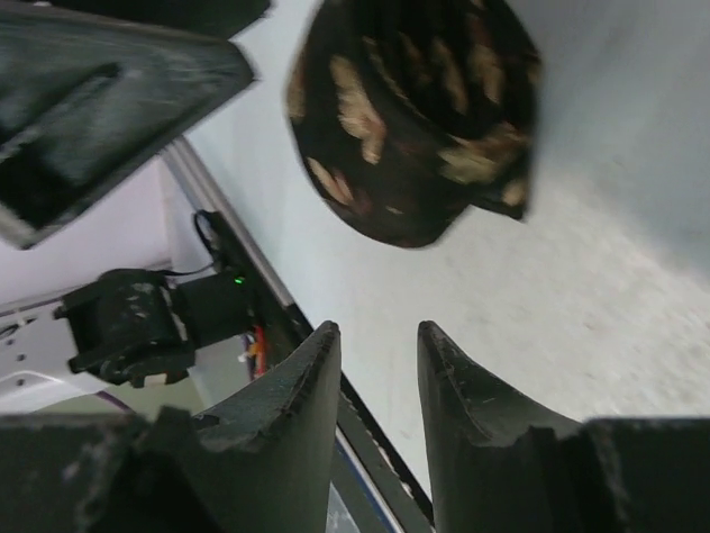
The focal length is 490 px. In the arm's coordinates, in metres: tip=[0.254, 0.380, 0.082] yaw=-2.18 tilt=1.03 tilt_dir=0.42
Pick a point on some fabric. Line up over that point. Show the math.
Fabric: at (416, 75)
Spot straight below the gripper: (534, 270)
Error right in the image ~ -0.018 m
Error up in the image ~ 0.071 m
Image right, in the arm's axes = (cos(yaw), sin(yaw)) = (cos(-2.18), sin(-2.18)) = (-0.572, -0.820)
Image up, in the arm's axes = (-sin(yaw), cos(yaw)) = (0.820, -0.572)
Move = error right * image right + error up * image up = -0.018 * (-0.572, -0.820) + 0.071 * (0.820, -0.572) = (0.069, -0.026) m
Goal = tip + move = (0.254, 0.380) + (0.069, -0.026) = (0.323, 0.354) m
Length of the move = sqrt(0.069**2 + (-0.026)**2) = 0.074 m
Already lined up (within 0.02 m)? 0.074 >= 0.02, so no
